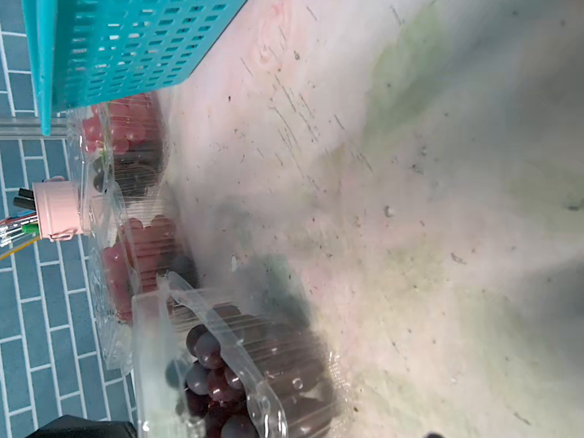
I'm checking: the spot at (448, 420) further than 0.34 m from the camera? No.
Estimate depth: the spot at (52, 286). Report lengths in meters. 0.717 m.
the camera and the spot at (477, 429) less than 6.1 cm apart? No.
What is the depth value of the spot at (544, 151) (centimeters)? 10.8 cm.
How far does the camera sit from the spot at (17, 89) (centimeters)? 67.4 cm.
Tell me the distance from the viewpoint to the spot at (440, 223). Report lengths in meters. 0.134 m.
